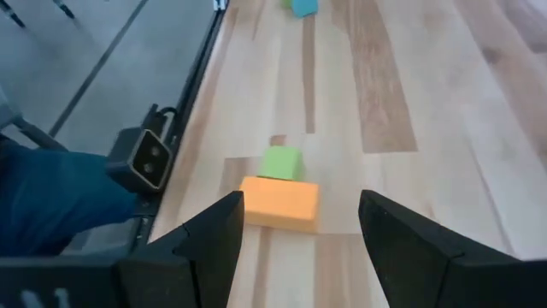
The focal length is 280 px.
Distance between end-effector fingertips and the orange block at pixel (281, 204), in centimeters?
9.7
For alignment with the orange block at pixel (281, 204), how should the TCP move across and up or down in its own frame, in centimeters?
left 0.7, down 4.9
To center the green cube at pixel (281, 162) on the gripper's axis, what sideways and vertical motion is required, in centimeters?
left 0.6, down 2.9
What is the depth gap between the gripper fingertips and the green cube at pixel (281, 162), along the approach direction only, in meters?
0.113
